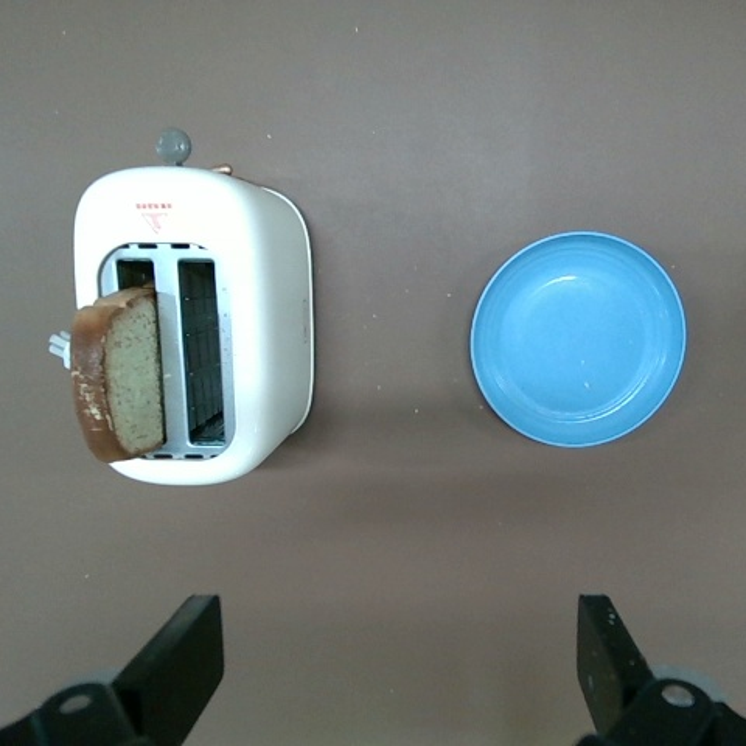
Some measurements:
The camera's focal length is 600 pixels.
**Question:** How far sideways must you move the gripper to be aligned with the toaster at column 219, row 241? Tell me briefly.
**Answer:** It comes to 0.137 meters left.

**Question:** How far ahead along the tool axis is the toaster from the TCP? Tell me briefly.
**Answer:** 0.247 meters ahead.

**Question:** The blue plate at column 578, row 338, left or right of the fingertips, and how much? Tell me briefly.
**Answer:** 0.140 meters right, roughly.

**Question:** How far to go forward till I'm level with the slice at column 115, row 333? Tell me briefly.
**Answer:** Roughly 0.204 meters ahead of the tips.

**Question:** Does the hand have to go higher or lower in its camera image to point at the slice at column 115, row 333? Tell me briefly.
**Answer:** Up, in the image.

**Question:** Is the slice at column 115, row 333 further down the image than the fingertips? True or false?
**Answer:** False.

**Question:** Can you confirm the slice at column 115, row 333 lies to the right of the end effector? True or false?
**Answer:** False

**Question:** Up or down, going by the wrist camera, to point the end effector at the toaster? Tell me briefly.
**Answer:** Direction: up.

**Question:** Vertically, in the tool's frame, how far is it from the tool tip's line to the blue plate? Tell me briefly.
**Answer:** Around 0.066 meters up, I think.

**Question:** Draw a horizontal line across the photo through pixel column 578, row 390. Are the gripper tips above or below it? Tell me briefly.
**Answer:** The gripper tips appear below pixel column 578, row 390 in the photo.

